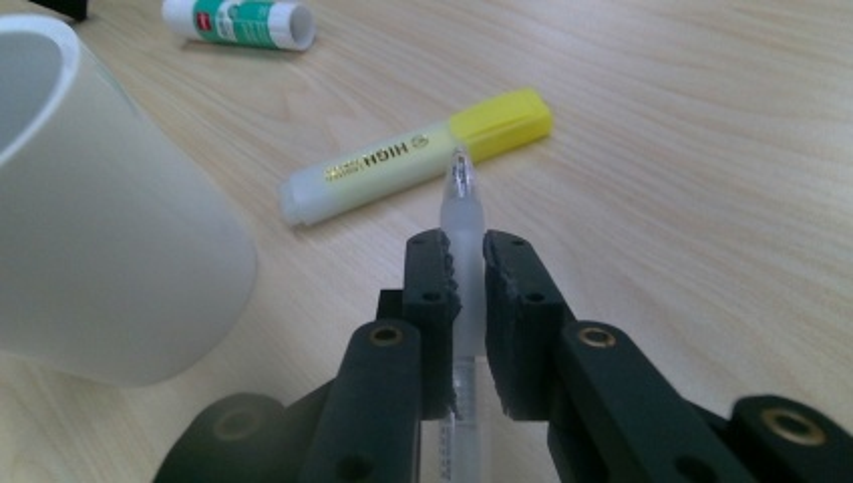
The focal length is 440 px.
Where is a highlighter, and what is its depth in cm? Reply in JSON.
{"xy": [499, 125], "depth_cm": 18.5}
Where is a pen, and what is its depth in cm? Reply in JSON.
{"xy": [463, 226], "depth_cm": 11.9}
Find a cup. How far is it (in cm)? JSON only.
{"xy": [129, 248], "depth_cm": 12.1}
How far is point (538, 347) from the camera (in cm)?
7.8
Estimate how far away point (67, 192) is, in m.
0.102
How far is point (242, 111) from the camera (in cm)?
24.1
